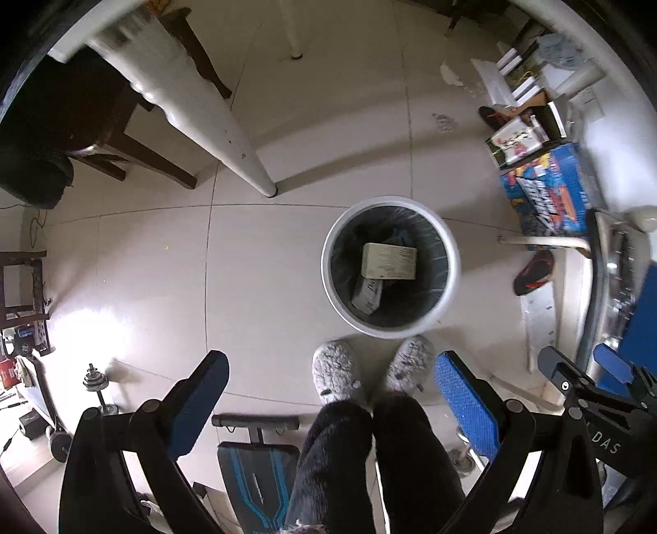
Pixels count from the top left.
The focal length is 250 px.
How much distance separates the camera from the surface at [410, 420]? Tell me briefly. It's about 48.3 centimeters away.
Of the surface at [210, 158] and the surface at [523, 240], which sits deeper in the scene? Tell me briefly. The surface at [210, 158] is deeper.
What distance separates the surface at [356, 457] from the camera? Tell me briefly. 39.7 centimeters.
What's the z-distance of the surface at [181, 128] from the camera? Tell me briefly. It's roughly 23.6 centimeters from the lens.
Find the real distance, not the image one, between the surface at [155, 315] and the surface at [205, 433]. Tell me briefly. Around 46.7 centimeters, point to point.
